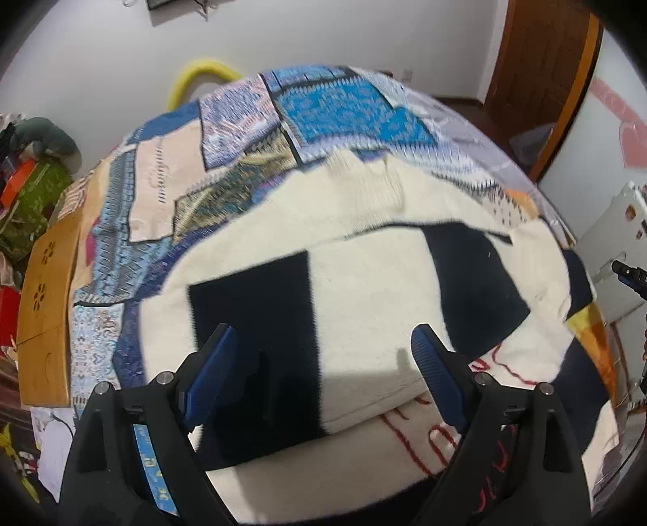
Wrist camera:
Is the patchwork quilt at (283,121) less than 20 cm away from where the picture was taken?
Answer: No.
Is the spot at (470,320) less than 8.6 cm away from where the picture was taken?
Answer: No.
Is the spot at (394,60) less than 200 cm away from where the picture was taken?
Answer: Yes.
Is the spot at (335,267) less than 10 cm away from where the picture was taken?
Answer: No.
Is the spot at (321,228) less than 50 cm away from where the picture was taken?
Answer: Yes.
